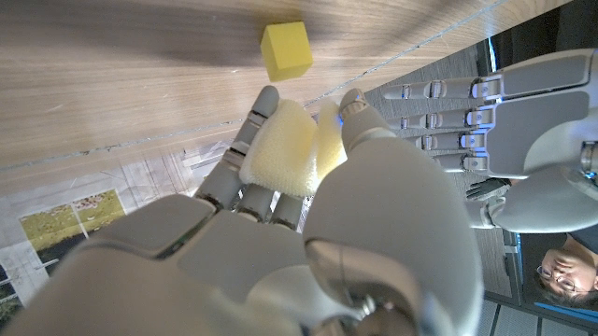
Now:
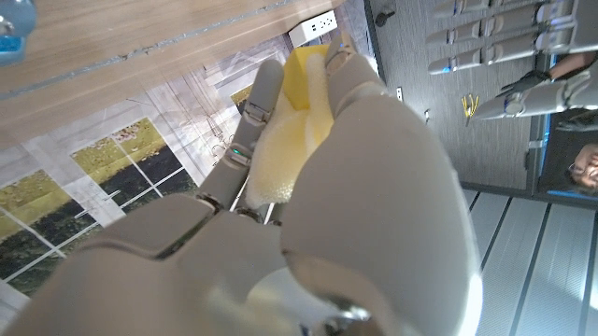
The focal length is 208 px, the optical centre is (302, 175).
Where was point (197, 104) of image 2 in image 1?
[169, 181]
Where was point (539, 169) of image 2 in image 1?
[520, 276]
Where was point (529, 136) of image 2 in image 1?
[503, 241]
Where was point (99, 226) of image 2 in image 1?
[16, 299]
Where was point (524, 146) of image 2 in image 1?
[501, 250]
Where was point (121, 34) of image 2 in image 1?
[79, 142]
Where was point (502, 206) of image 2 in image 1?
[491, 315]
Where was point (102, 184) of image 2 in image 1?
[40, 251]
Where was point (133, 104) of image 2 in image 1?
[105, 176]
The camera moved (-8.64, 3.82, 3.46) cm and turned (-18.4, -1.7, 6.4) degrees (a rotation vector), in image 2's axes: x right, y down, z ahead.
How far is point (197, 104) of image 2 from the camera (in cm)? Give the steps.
Match in image 1: (169, 181)
Lens distortion: small
Corrected for the turn = (169, 181) rotated by (18.4, 1.7, -6.4) degrees = (171, 128)
Disparity in x = 171 - 197 = -26 px
Pixels from centre = 171 - 302 = -131 px
Depth = (focal length * move right - pixels from centre * move ahead) / disparity = (208 * (-8.64) - (-131) * 3.46) / (-26) = (-1797.12 - (-453.26)) / (-26) = -1343.86 / (-26) = 51.7 cm
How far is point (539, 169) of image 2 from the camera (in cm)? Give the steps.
Match in image 1: (520, 276)
Lens distortion: small, but non-square pixels can throw off triangulation
Depth: about 155.7 cm
